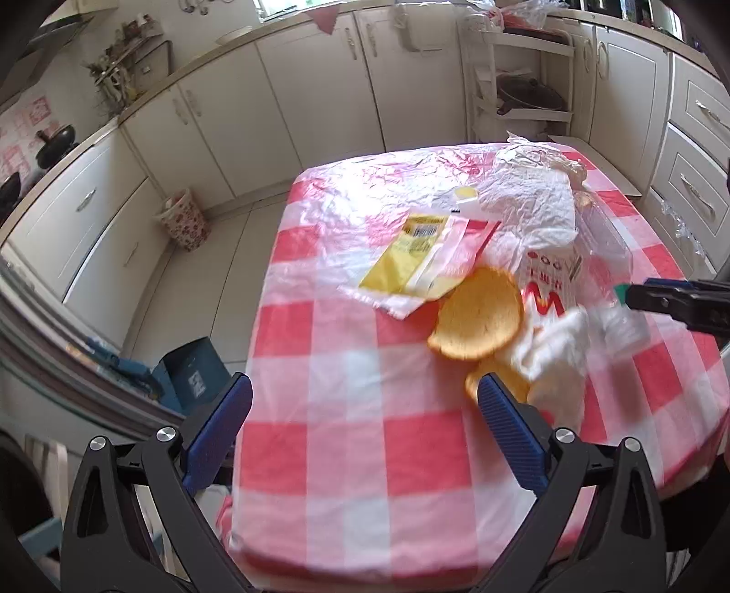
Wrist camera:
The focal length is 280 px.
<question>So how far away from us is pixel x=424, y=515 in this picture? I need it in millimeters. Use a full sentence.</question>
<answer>The range from the camera to pixel x=424, y=515 is 131 millimeters.</answer>
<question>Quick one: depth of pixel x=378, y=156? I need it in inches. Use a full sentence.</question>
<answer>From where the picture was taken, pixel x=378, y=156 is about 15.6 inches away.</answer>
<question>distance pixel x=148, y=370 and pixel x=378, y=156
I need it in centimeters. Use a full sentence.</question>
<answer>Measured point to point, pixel x=148, y=370 and pixel x=378, y=156 are 67.2 centimeters apart.</answer>
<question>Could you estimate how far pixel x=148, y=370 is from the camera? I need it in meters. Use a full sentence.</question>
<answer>Seen from the camera, pixel x=148, y=370 lies at a depth of 0.510 meters.</answer>
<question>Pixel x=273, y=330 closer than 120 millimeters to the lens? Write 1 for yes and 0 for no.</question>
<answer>0</answer>
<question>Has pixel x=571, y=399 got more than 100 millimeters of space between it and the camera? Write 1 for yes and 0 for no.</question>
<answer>1</answer>
